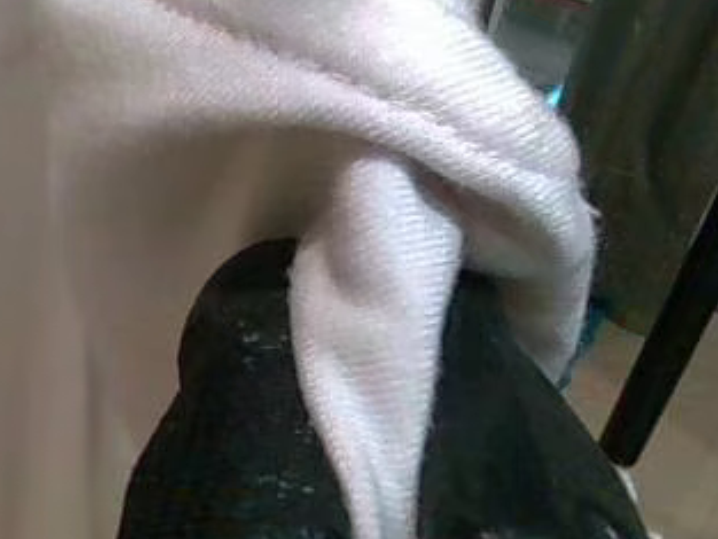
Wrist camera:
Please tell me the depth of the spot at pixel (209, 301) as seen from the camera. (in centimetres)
7.0 cm.
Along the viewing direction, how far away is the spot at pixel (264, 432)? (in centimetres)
6.0 cm.
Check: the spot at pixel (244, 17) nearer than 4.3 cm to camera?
No.
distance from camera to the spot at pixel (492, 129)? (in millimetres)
66 mm.
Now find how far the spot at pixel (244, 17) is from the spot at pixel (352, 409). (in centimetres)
3.2 cm.
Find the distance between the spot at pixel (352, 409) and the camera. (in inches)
2.4 in.
